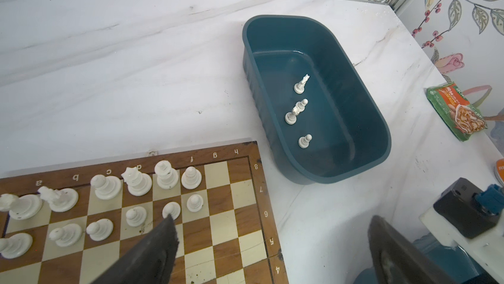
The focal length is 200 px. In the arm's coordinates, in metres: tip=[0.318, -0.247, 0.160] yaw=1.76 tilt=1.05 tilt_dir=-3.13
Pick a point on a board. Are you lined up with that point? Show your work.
Board: pixel (229, 262)
Spot straight below the gripper: (230, 240)
Gap right in the picture: about 0.001 m
Gap up in the picture: about -0.016 m
Picture right, in the arm's axes = (cos(yaw), sin(yaw)) = (cos(1.76), sin(1.76)) = (-0.188, 0.982)
Picture up, in the arm's axes = (-sin(yaw), cos(yaw)) = (-0.982, -0.188)
Move = gap right * picture right + gap up * picture up = 0.001 * (-0.188, 0.982) + (-0.016) * (-0.982, -0.188) = (0.016, 0.004) m
Goal = tip + move = (0.318, -0.247) + (0.016, 0.004) = (0.334, -0.243) m
Length of the move = sqrt(0.016^2 + 0.004^2) = 0.016 m
Lined up (within 0.02 m)? 0.016 < 0.02, so yes
